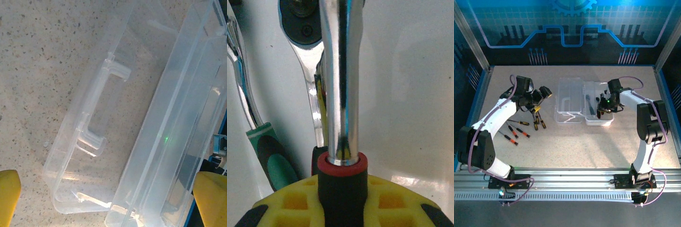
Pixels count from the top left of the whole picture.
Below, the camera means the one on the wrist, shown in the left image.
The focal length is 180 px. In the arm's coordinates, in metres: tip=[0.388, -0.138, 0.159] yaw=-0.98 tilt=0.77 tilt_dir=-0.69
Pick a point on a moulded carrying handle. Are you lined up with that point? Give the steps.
Moulded carrying handle: at (94, 119)
Going straight down, the gripper lands at: (14, 118)
Error right in the picture: about 0.109 m
Error up in the picture: about -0.024 m
Picture right, in the arm's axes = (cos(yaw), sin(yaw)) = (cos(-0.98), sin(-0.98)) = (0.557, -0.830)
Picture up, in the arm's axes = (-sin(yaw), cos(yaw)) = (0.830, 0.557)
Move = error right * picture right + error up * picture up = 0.109 * (0.557, -0.830) + (-0.024) * (0.830, 0.557) = (0.041, -0.104) m
New position = tip + move = (0.388, -0.138) + (0.041, -0.104) = (0.429, -0.242) m
Distance to move = sqrt(0.041^2 + (-0.104)^2) = 0.112 m
Lined up (within 0.02 m)? 0.112 >= 0.02, so no
